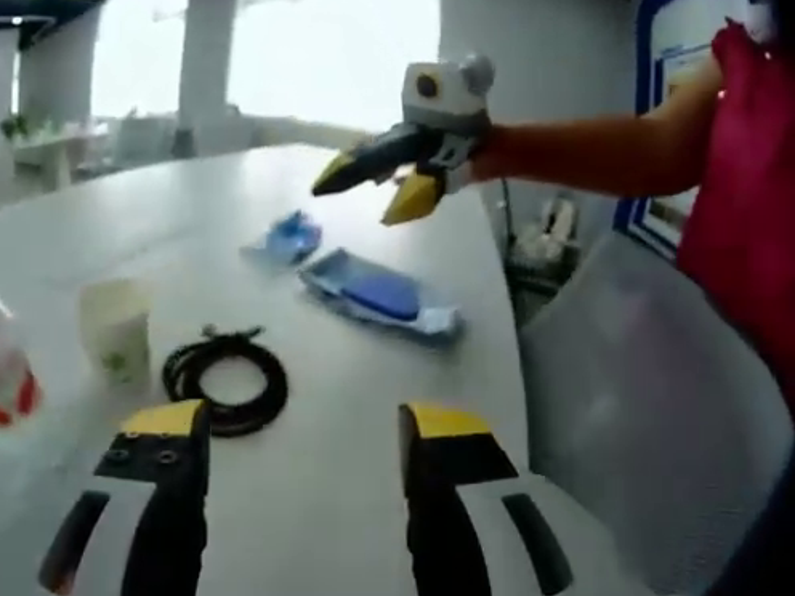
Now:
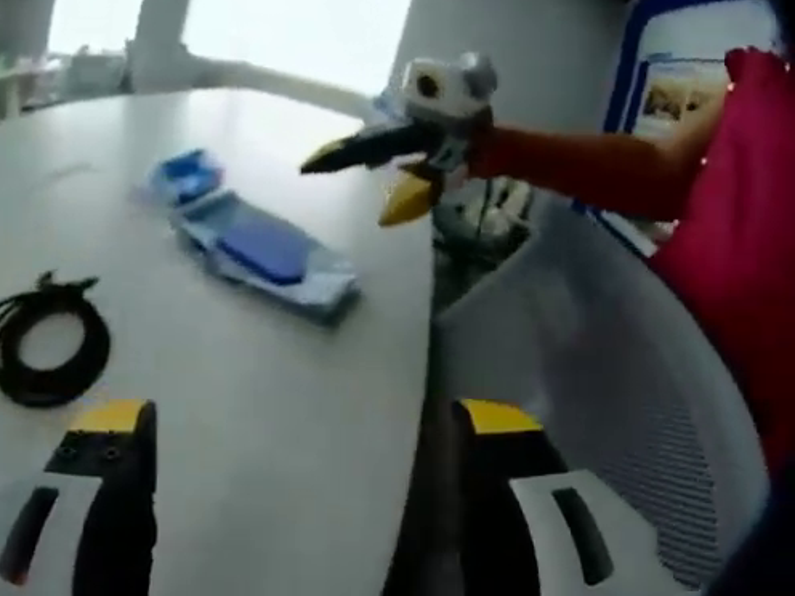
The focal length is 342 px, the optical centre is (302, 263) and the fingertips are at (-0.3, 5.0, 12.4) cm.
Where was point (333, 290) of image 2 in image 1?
[447, 320]
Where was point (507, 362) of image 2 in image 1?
[579, 373]
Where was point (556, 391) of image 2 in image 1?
[620, 397]
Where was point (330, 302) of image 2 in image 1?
[449, 328]
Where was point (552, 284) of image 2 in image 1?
[605, 300]
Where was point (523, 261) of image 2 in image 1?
[583, 280]
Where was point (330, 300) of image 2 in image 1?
[448, 327]
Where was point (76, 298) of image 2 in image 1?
[243, 345]
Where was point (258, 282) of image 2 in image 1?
[387, 320]
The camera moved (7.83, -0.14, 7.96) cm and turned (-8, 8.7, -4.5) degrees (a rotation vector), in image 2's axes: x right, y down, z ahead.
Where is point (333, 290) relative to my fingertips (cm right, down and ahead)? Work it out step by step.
Match in image 1: (447, 320)
Lens distortion: too large to triangulate
Depth by eye ≈ 31.6 cm
Right of the camera = (x - centre x) · depth / focal length = (333 - 302) · 31.6 / 342 = 2.9 cm
Down from the camera = (y - centre y) · depth / focal length = (290 - 263) · 31.6 / 342 = 2.5 cm
Offset = (right, down, depth) - fingertips = (2.9, 2.5, 31.6) - (-0.3, 5.0, 12.4) = (3.2, -2.5, 19.2) cm
Is that point where the fingertips would close? no
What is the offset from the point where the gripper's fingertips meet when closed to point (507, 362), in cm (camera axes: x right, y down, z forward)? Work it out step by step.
Match in image 1: (579, 373)
Lens distortion: too large to triangulate
Depth by eye ≈ 22.9 cm
Right of the camera ≈ 16.4 cm
Down from the camera ≈ 8.0 cm
Offset = (right, down, depth) - fingertips = (16.4, 8.0, 22.9) - (-0.3, 5.0, 12.4) = (16.7, 3.0, 10.5) cm
Is that point where the fingertips would close? no
